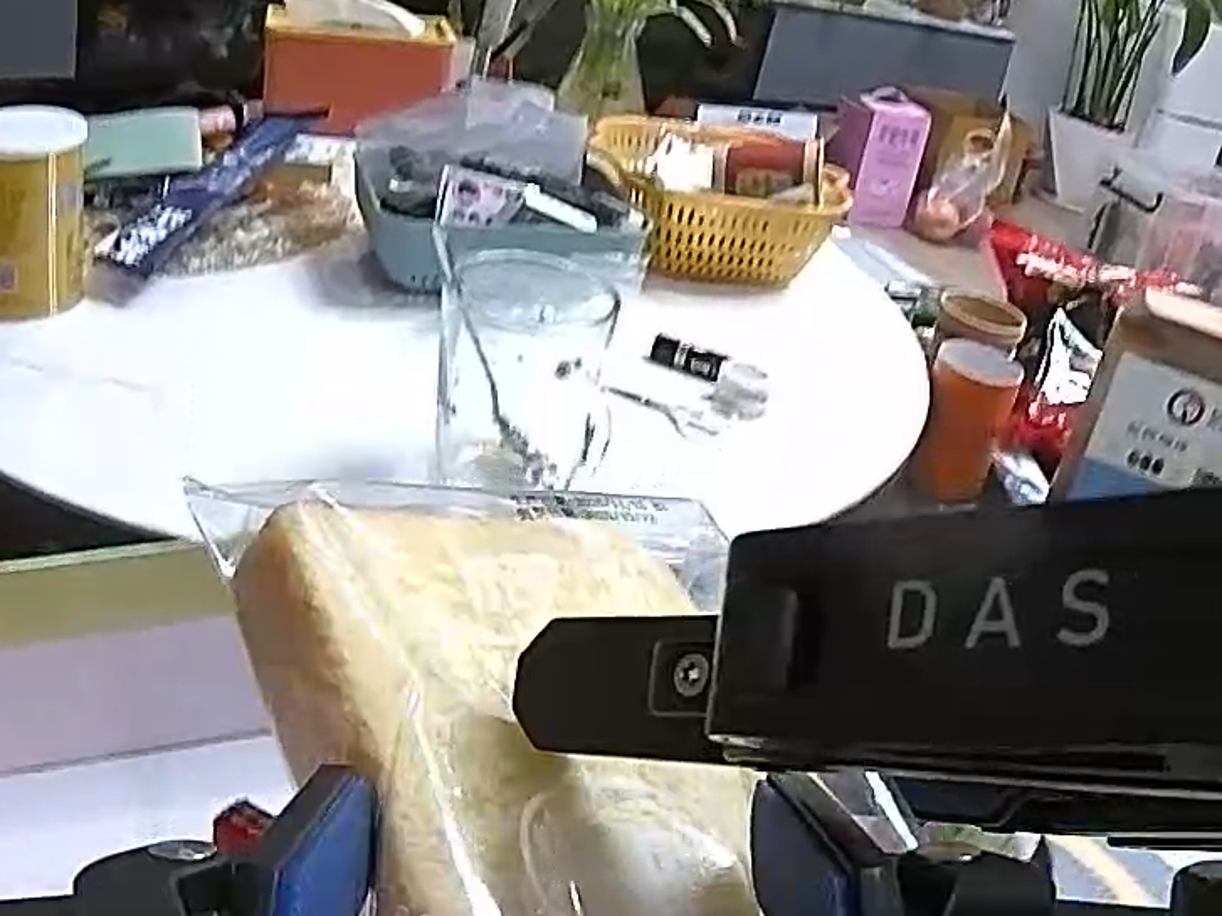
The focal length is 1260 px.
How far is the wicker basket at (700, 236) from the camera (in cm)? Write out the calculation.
Physical size ≈ 15.6 cm
Opposite edges: (630, 193), (839, 223)
Size in pixels = √((839 - 630)² + (223 - 193)²) = 211 px
Depth = focal length × physical size / size in pixels = 1260 × 15.6 / 211 = 93.2 cm
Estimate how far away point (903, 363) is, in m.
0.865
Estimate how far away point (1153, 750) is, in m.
0.077
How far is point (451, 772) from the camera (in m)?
0.151
